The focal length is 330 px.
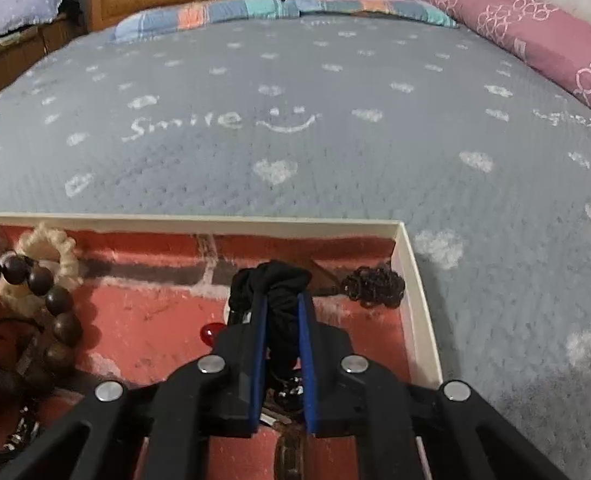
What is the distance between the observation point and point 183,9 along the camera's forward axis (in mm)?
951

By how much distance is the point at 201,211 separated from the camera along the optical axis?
25.0 cm

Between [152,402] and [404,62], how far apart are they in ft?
2.18

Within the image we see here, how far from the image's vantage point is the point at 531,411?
5.20 inches

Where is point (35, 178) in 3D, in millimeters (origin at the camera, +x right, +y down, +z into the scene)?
(-310, -67, 306)

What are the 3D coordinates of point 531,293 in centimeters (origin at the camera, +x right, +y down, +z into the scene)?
(16.2, 4.0, 18.6)

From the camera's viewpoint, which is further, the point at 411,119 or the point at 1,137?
the point at 1,137

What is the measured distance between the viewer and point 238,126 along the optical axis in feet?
1.18

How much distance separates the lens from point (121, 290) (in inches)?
7.66

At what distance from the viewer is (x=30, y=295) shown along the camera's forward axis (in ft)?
0.53

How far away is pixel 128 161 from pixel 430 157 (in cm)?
31.1

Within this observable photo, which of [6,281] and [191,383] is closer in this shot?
[191,383]

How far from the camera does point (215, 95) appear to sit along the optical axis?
43.4cm

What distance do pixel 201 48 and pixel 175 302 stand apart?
27.60 inches

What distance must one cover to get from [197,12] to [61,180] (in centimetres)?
97.3

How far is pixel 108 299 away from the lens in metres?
0.19

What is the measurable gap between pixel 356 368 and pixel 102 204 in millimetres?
267

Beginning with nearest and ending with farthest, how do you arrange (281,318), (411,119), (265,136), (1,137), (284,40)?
(281,318), (265,136), (411,119), (1,137), (284,40)

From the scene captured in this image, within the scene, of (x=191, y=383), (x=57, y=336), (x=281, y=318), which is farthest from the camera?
(x=57, y=336)

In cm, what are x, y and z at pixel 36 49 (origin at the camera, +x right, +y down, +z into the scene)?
(-118.1, -84.2, 98.7)

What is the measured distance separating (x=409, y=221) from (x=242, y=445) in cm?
19.0

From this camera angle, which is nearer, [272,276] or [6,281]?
[272,276]

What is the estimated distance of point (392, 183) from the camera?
277 mm
